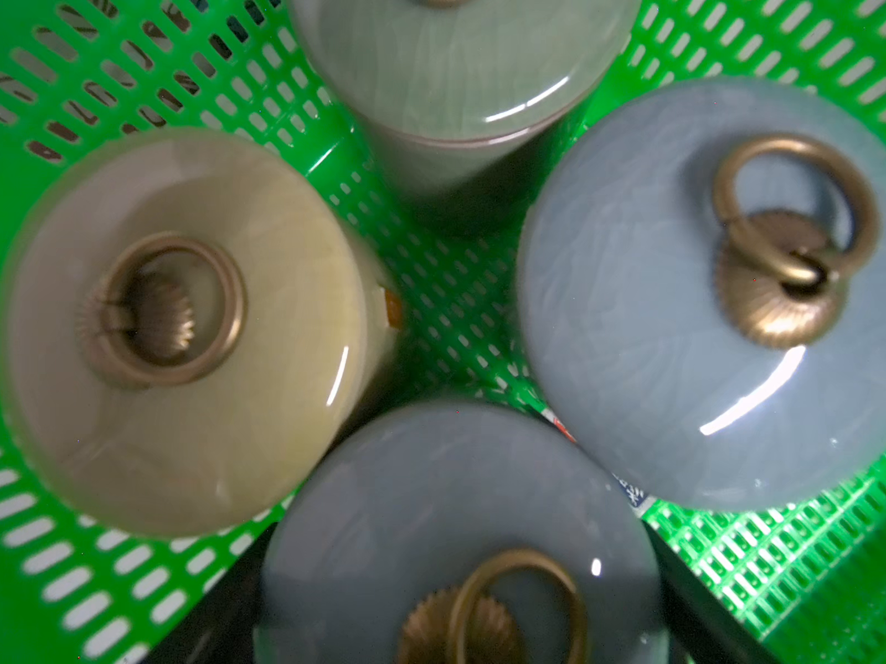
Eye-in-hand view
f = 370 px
> Are my jaws positioned on the right of the basket at (796, 575)? Reply YES or NO.
NO.
> If the robot picked up the blue-grey tea canister at (450, 499), would it need to carry it left or right to reach the basket at (796, 575)?
right
> Which way, closer to the camera or farther from it, must the blue-grey tea canister at (450, 499) be carried to arrive at the basket at (796, 575)?
farther
